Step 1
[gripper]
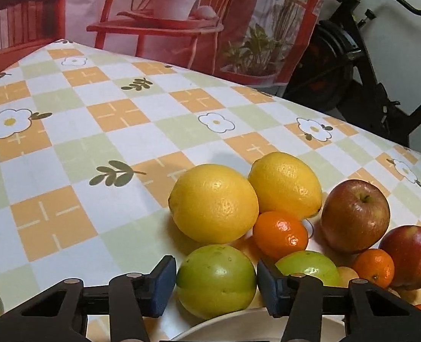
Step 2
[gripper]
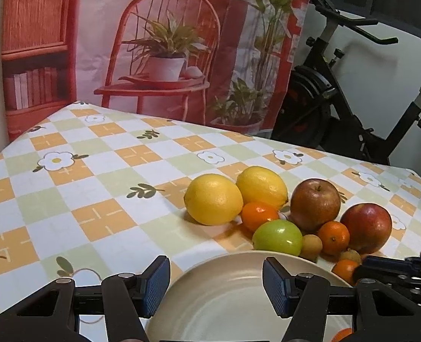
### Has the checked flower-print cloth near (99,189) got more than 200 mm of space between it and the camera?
yes

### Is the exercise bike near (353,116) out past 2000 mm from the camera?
no

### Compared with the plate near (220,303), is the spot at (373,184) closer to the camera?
no

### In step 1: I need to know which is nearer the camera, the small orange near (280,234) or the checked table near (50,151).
small orange

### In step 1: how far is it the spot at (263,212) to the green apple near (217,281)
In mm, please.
91

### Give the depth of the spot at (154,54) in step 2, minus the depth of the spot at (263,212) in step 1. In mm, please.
643

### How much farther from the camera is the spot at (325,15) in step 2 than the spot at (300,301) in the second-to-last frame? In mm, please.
991

